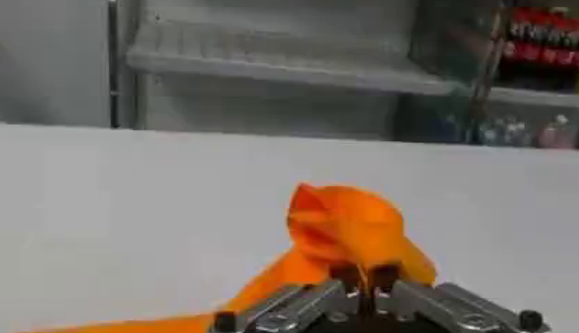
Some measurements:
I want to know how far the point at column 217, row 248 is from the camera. 0.396 m.
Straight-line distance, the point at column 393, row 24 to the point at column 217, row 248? 1.410 m.
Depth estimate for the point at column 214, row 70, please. 1.194 m.
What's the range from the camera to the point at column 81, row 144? 0.533 m.
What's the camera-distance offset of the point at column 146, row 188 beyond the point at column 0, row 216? 0.069 m.
